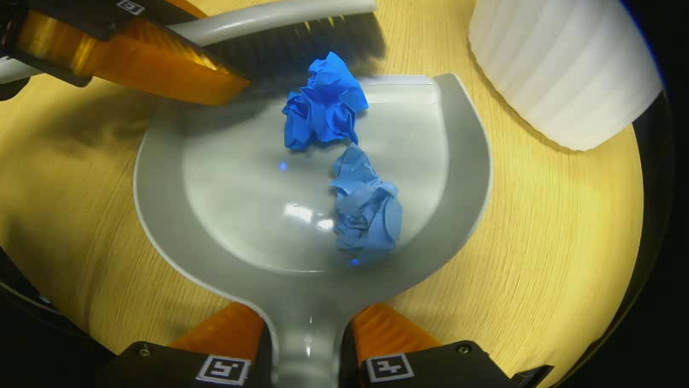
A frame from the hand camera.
The distance between the lens and the grey plastic dustpan at (451,140) is 164 mm.
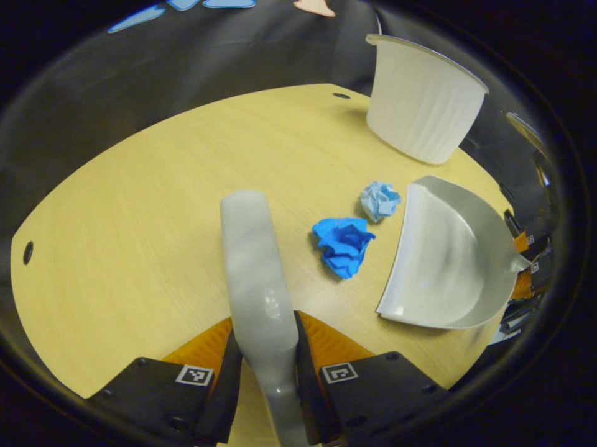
The distance between the lens and point (147,354) is 101 mm.
